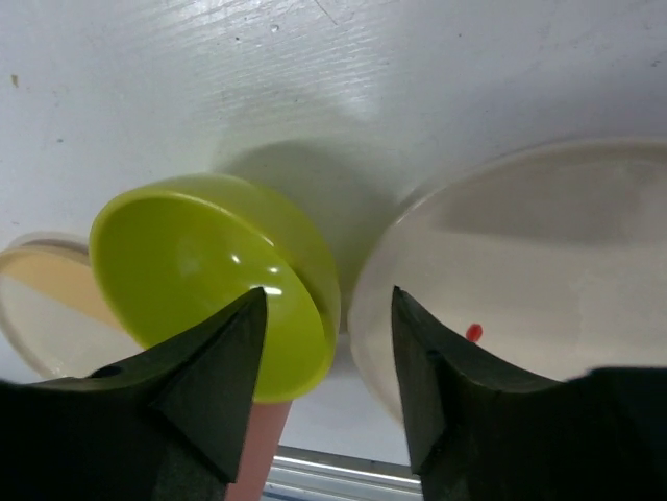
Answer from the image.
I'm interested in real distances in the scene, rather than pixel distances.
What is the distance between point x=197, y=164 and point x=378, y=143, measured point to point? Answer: Close to 0.09 meters.
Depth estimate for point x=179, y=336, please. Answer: Depth: 0.10 meters.
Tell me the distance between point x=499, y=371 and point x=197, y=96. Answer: Around 0.17 meters.
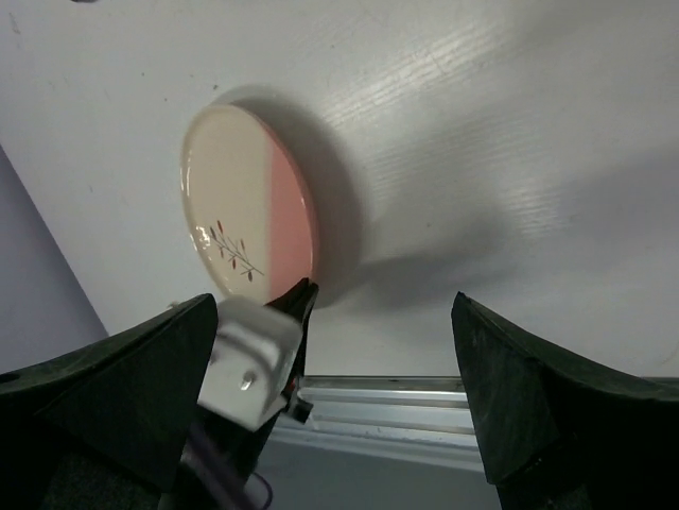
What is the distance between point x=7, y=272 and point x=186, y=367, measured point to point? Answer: Close to 0.79 meters.
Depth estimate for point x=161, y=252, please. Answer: Depth: 0.55 meters.
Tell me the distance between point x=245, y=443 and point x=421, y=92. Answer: Around 0.25 meters.
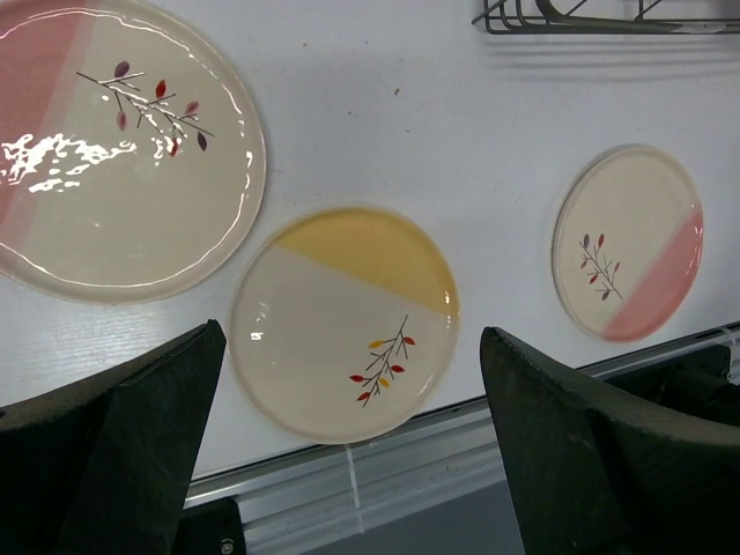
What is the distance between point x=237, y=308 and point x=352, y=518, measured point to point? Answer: Close to 0.24 meters.
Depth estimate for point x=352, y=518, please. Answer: Depth: 0.43 meters.
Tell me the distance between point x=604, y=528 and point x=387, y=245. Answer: Around 0.33 meters.
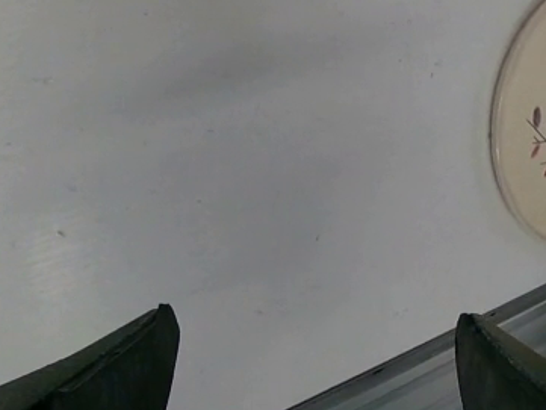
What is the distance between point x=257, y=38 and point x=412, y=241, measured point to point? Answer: Close to 0.17 meters.
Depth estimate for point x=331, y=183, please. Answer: Depth: 0.37 meters.
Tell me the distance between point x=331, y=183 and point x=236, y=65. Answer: Around 0.09 meters.
